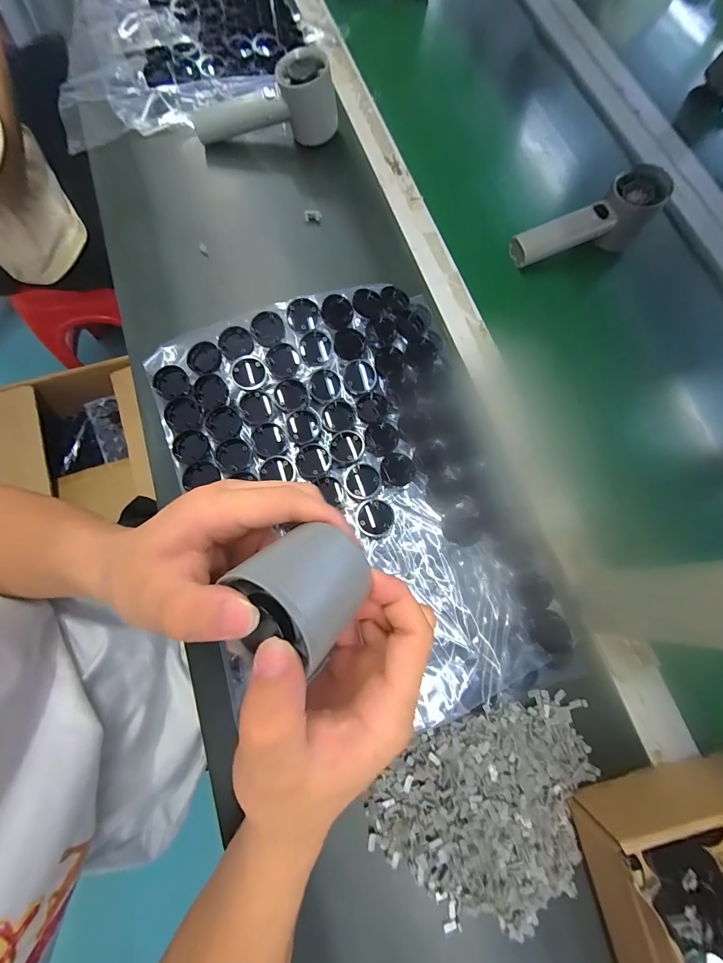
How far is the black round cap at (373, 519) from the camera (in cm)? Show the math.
Opposite edges: (376, 499), (376, 539)
Physical size ≈ 3.2 cm
Size in the image = 539 - 499 = 40 px
Focal length ≈ 360 px
Depth = focal length · physical size / size in the image = 360 · 3.2 / 40 = 28.8 cm
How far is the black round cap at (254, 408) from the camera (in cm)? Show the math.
Opposite edges: (255, 390), (255, 426)
Physical size ≈ 3.2 cm
Size in the image = 426 - 390 = 36 px
Depth = focal length · physical size / size in the image = 360 · 3.2 / 36 = 32.0 cm
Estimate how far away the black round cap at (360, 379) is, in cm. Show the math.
Opposite edges: (360, 359), (360, 395)
Physical size ≈ 3.2 cm
Size in the image = 395 - 359 = 36 px
Depth = focal length · physical size / size in the image = 360 · 3.2 / 36 = 32.0 cm
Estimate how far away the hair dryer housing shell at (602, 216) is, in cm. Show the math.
Opposite edges: (517, 268), (671, 178)
Physical size ≈ 19.3 cm
Size in the image = √((671 - 517)² + (268 - 178)²) = 178 px
Depth = focal length · physical size / size in the image = 360 · 19.3 / 178 = 39.0 cm
